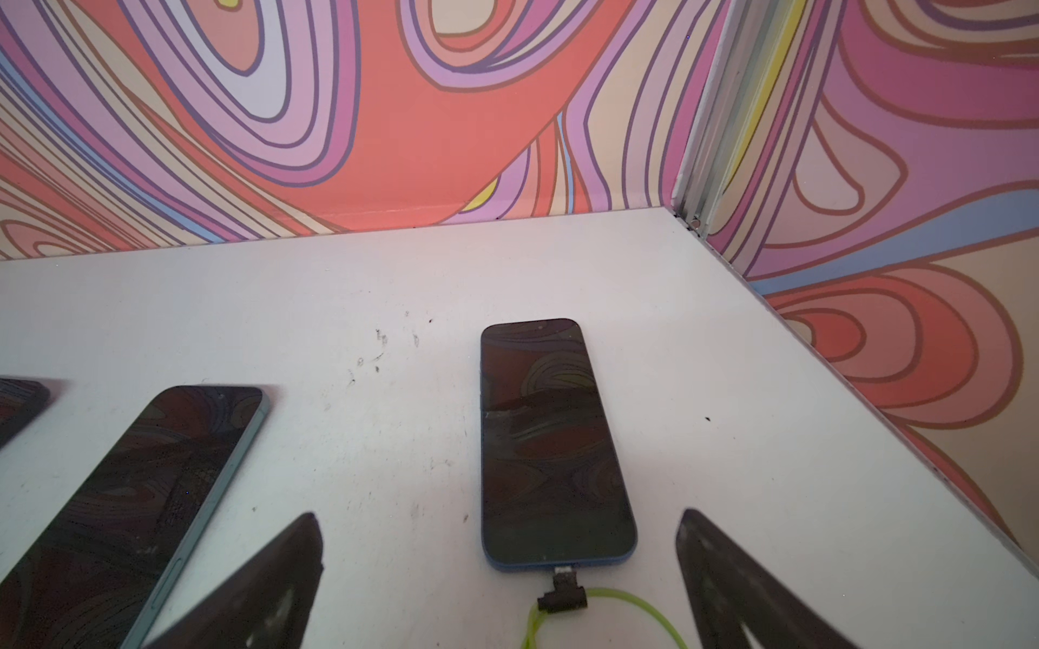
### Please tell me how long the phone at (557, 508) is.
147 millimetres

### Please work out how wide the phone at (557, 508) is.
71 millimetres

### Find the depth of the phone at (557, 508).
175 millimetres

